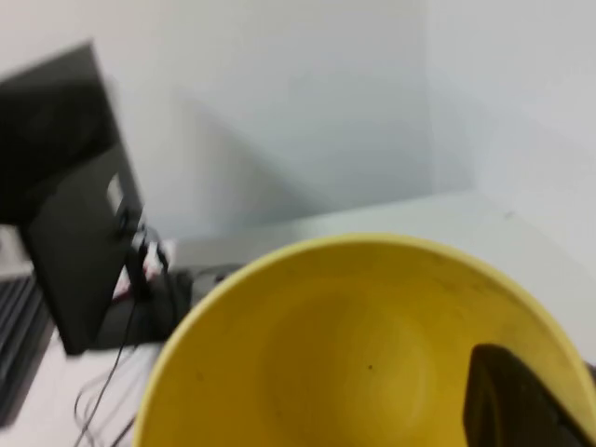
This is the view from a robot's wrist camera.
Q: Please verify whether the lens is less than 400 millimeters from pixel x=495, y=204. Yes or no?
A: no
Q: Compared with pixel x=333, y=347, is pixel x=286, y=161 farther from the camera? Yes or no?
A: yes
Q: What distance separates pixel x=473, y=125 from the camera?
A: about 862 millimeters
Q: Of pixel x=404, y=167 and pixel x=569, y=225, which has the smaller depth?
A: pixel x=569, y=225
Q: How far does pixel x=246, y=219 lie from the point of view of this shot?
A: about 1044 millimeters
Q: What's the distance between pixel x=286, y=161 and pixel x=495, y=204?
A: about 356 millimeters
